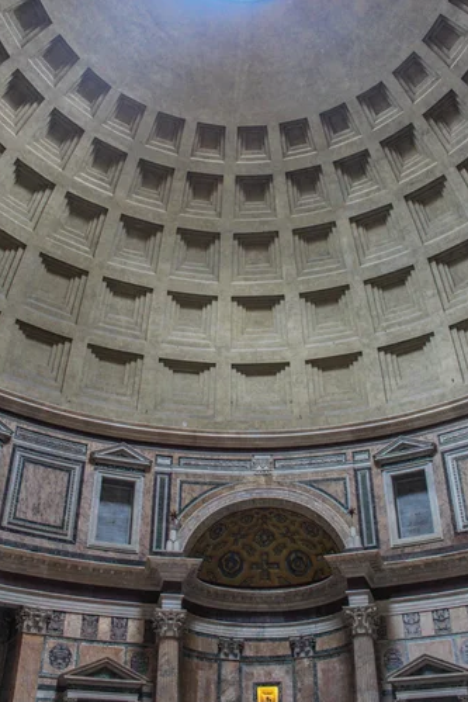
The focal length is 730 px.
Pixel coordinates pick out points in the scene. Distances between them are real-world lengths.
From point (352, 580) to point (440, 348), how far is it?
789 cm

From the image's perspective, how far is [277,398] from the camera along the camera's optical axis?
2503 cm

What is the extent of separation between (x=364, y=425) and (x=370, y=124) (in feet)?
32.5

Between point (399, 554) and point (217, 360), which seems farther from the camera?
point (217, 360)

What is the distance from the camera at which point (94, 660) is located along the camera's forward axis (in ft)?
64.1

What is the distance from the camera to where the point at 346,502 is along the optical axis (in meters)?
22.2

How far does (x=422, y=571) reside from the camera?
20175 millimetres

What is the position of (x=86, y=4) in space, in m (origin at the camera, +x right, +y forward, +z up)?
(-4.49, 22.18, 10.53)

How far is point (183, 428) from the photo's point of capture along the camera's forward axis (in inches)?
938

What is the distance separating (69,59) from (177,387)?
36.5 feet

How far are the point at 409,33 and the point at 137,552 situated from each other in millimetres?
17770

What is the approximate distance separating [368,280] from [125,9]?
11738 mm

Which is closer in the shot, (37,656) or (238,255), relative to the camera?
(37,656)

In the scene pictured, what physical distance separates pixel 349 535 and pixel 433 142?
12624 mm

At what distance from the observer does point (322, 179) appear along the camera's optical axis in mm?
25261

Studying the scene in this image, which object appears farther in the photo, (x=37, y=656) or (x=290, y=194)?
(x=290, y=194)

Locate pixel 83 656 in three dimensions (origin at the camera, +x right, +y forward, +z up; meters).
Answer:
(-4.00, 19.61, -8.12)

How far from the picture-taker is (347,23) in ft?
75.8

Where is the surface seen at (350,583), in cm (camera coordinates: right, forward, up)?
(321, 2028, -637)

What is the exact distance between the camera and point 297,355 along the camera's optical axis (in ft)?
83.1

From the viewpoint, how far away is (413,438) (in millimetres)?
22447
